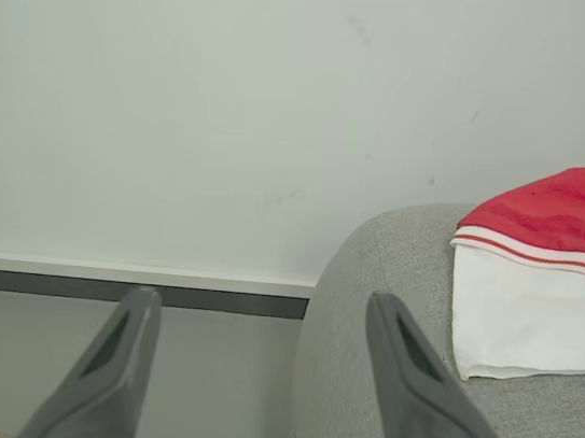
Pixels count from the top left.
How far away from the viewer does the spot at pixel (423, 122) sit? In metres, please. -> 0.673
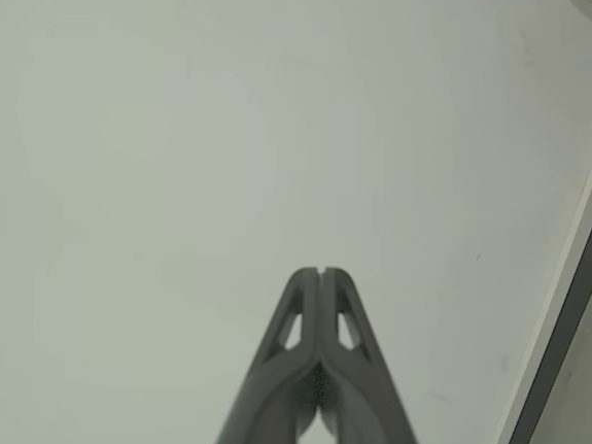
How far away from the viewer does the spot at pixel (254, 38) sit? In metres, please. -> 0.589
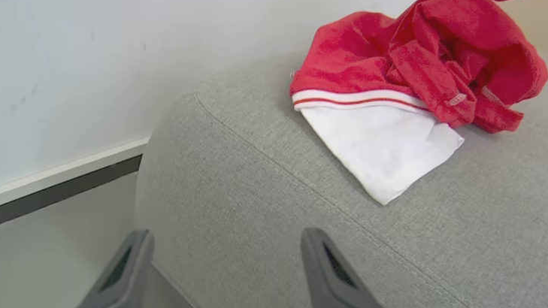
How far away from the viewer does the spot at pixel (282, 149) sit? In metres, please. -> 0.337
